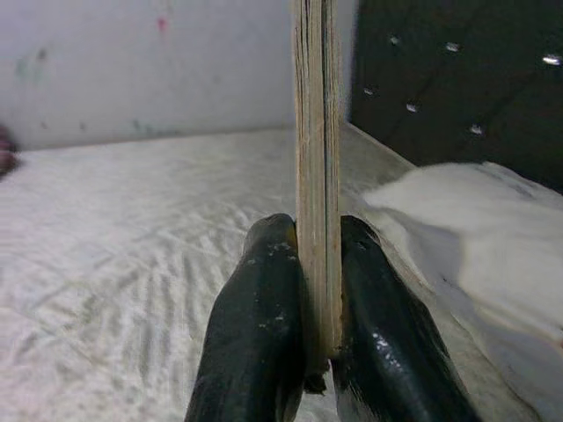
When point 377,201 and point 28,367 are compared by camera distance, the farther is point 377,201.
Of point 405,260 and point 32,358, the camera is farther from point 405,260.
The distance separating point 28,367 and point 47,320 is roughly 8.8 centimetres.
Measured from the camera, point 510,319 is 45.8 centimetres away.
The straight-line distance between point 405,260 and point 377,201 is 13.5 centimetres.
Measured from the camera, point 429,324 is 6.0 centimetres away.
